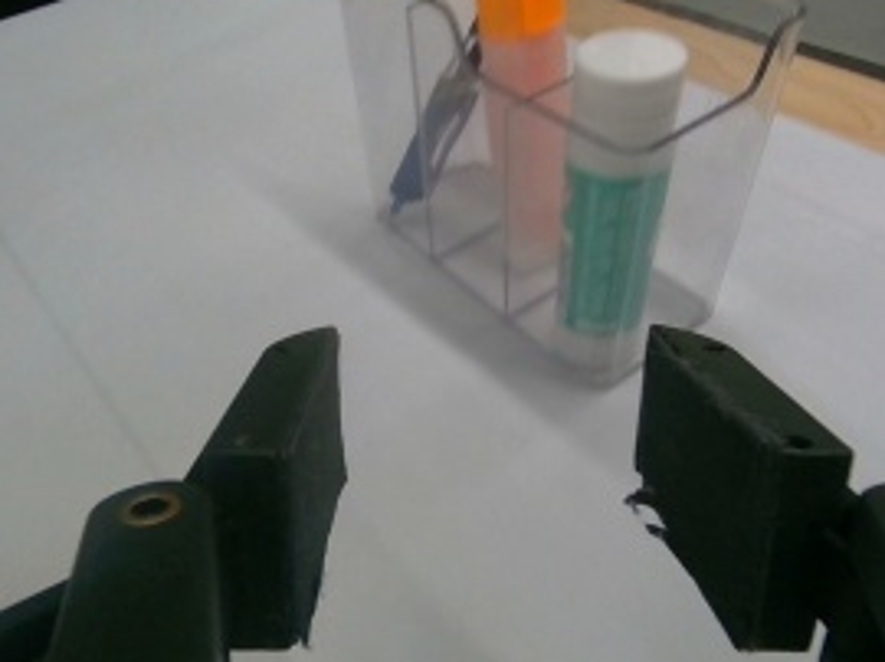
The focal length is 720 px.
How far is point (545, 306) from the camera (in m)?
0.22
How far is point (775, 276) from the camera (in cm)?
25.0
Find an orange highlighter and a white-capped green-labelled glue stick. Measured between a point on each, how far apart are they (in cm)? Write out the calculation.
Orange highlighter: pixel (529, 155), depth ≈ 18.7 cm
White-capped green-labelled glue stick: pixel (630, 60), depth ≈ 16.5 cm
Offset across the image ≈ 2.7 cm
Depth offset = 18.7 - 16.5 = 2.2 cm
Straight-line distance = √(offset across the image² + depth offset²) = √(2.7² + 2.2²) = 3.5 cm
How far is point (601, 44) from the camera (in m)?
0.17
